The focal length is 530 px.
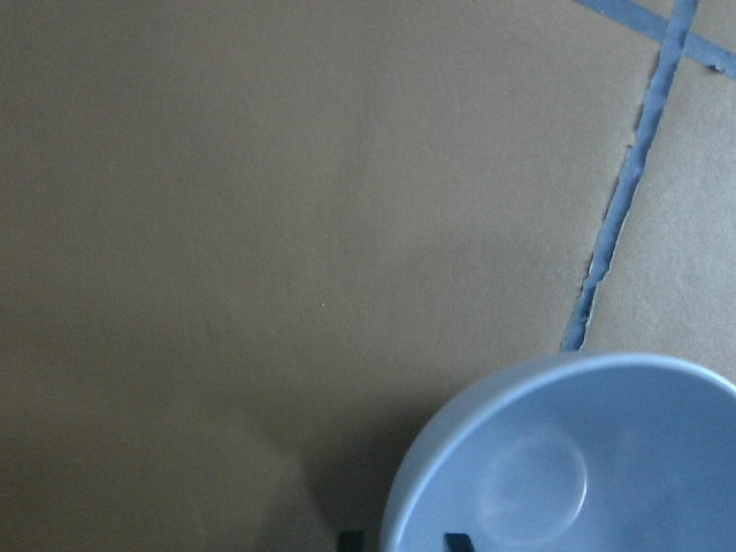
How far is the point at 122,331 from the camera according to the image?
0.178m

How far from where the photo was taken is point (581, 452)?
204 millimetres

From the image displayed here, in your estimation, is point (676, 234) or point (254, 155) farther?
point (676, 234)

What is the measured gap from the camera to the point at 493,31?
198mm

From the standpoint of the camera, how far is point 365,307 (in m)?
0.194

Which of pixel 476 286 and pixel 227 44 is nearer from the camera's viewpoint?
pixel 227 44

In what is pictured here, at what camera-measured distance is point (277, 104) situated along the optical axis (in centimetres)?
18.4

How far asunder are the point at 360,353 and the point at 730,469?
0.135 metres

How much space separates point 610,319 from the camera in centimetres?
21.4

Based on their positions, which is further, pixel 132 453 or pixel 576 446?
pixel 576 446

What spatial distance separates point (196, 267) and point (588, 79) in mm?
163

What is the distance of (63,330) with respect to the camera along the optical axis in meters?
0.175

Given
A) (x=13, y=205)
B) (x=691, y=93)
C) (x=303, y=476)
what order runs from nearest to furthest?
(x=13, y=205) → (x=303, y=476) → (x=691, y=93)

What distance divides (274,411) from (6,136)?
12.5 centimetres

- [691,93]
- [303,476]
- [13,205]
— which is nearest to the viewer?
[13,205]

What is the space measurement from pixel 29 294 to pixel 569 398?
187mm

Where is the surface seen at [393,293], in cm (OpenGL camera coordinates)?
(0.9, -0.5, -19.6)

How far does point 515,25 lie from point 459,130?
45mm

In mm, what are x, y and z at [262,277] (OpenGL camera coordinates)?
(-37, 1, -186)

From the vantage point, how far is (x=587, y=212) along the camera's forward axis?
0.210 m

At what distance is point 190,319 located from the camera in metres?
0.183

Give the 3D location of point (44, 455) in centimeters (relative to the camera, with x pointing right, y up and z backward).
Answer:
(-10.7, -5.8, -17.6)

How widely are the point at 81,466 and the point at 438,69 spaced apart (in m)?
0.185
